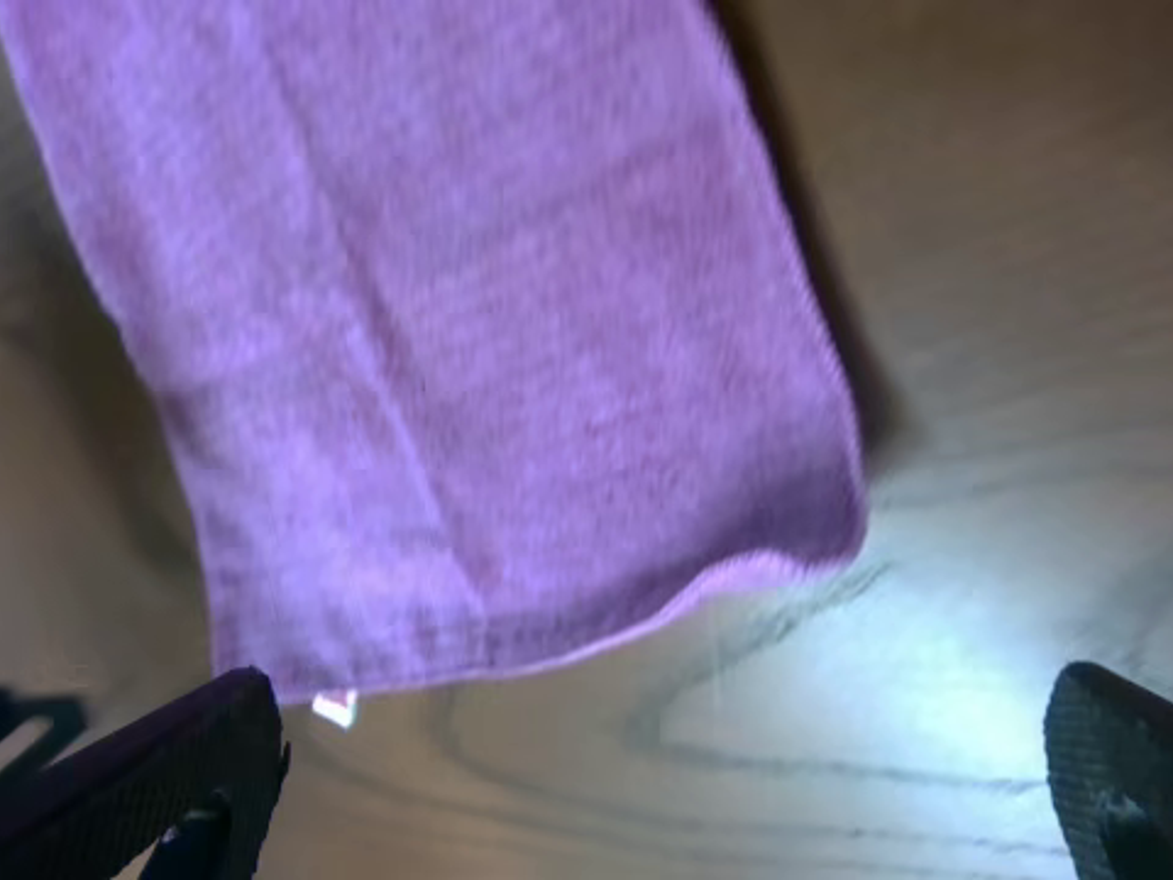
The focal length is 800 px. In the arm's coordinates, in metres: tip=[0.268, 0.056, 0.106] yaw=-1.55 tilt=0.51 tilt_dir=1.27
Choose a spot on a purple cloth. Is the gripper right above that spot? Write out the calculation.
Purple cloth: at (423, 209)
Spot straight below the gripper: (880, 466)
Gap right in the picture ≈ -0.142 m
Gap up in the picture ≈ 0.061 m
Picture right, in the arm's axes = (cos(yaw), sin(yaw)) = (cos(-1.55), sin(-1.55)) = (0.021, -1.000)
Picture up, in the arm's axes = (-sin(yaw), cos(yaw)) = (1.000, 0.021)
Move = gap right × picture right + gap up × picture up = -0.142 × (0.021, -1.000) + 0.061 × (1.000, 0.021) = (0.058, 0.143) m
New position = tip + move = (0.268, 0.056) + (0.058, 0.143) = (0.326, 0.199) m
Distance to move = √(0.058² + 0.143²) = 0.154 m
Lined up (within 0.02 m)? 0.154 ≥ 0.02, so no
